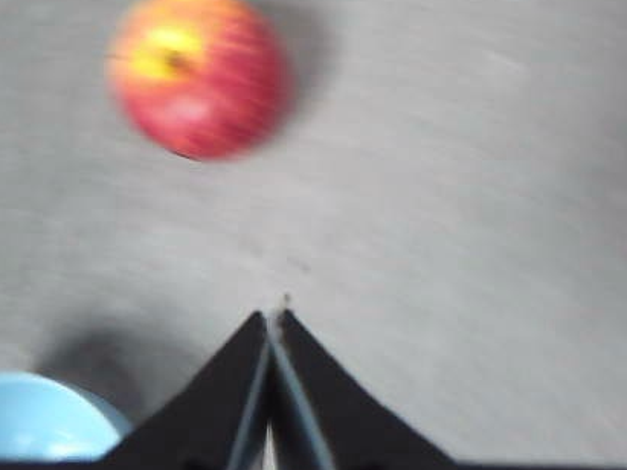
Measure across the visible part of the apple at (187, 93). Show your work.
Real size ≈ 7.1 cm
Edge pixels: (157, 144), (243, 2)
Size in the image = √((243 - 157)² + (144 - 2)²) = 166 px
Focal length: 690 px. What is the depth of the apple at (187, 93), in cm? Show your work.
Depth = focal length × real size / size in the image = 690 × 7.1 / 166 = 29.5 cm
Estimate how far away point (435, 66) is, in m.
0.32
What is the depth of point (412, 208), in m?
0.31
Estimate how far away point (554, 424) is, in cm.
27.7
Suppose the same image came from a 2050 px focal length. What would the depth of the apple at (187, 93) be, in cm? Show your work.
Depth = focal length × real size / size in the image = 2050 × 7.1 / 166 = 87.7 cm
